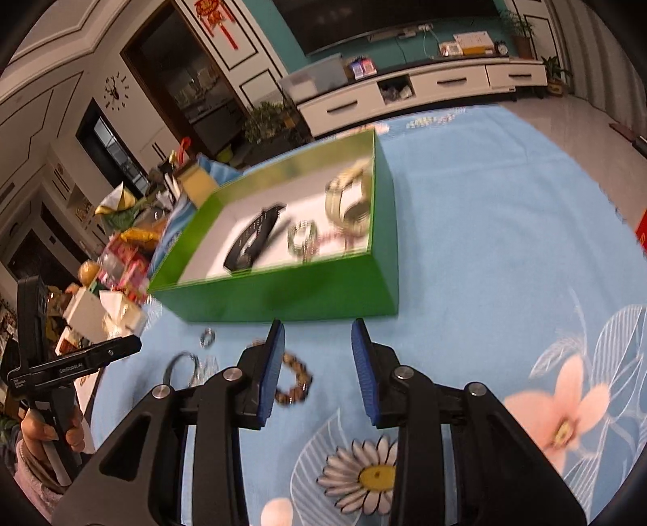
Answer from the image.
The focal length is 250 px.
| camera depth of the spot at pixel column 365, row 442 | 126 millimetres |
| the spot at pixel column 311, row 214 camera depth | 321 millimetres |
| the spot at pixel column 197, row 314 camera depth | 256 millimetres |
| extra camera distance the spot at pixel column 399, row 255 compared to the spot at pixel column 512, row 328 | 88 millimetres |
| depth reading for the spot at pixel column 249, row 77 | 1621 millimetres |
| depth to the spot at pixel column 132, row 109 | 1786 millimetres |
